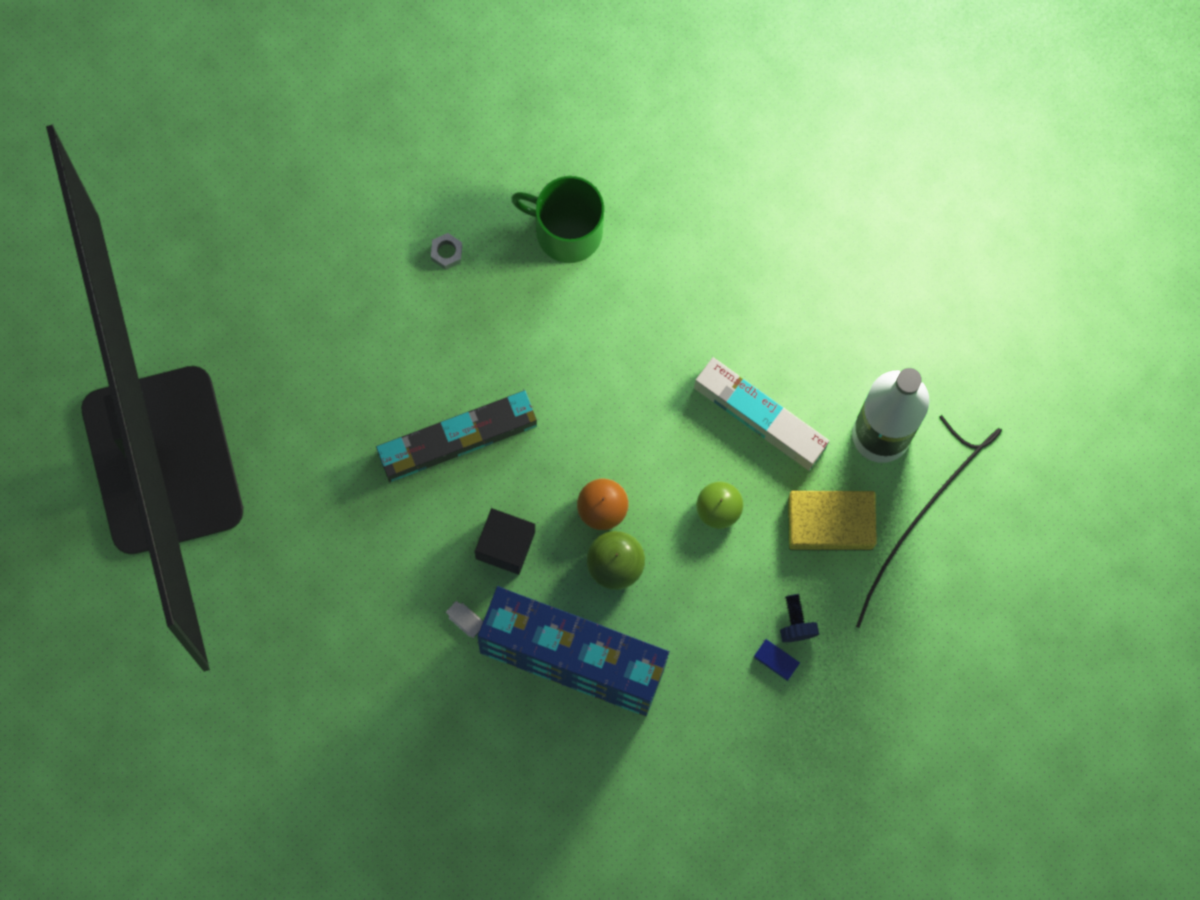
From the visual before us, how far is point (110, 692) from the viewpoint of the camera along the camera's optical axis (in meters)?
3.785

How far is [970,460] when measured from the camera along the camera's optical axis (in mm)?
3863

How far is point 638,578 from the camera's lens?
3.788m

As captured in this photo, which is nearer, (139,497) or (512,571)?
(139,497)

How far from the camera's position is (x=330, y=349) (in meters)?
3.882

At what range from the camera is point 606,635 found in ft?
12.006

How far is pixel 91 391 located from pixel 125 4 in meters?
0.526

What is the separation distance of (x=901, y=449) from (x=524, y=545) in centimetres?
49.1

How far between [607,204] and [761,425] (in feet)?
1.194

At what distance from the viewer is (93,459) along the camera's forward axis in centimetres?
383.7

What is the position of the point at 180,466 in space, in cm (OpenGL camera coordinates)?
(-53.3, -2.1, -383.6)

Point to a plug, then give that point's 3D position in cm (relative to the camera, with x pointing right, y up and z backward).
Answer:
(465, 619), at (-17.0, -21.4, -380.3)

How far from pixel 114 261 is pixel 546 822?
0.914 m

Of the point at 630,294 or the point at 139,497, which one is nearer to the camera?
the point at 139,497

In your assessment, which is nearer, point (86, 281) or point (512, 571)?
point (86, 281)

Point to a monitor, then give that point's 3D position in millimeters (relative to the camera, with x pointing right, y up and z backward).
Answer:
(152, 433), at (-570, 21, -3845)

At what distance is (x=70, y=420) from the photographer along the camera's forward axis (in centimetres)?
385.6

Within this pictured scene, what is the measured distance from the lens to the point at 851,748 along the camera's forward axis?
3787 mm

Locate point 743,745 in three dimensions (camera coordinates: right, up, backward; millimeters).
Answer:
(180, -371, -3786)
